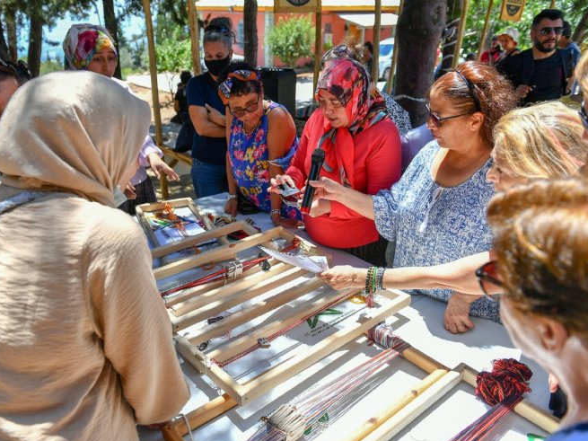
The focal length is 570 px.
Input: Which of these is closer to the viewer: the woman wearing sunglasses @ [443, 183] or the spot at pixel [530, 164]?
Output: spot at pixel [530, 164]
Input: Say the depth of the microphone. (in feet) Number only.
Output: 6.4
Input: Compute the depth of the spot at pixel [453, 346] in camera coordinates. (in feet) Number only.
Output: 5.4
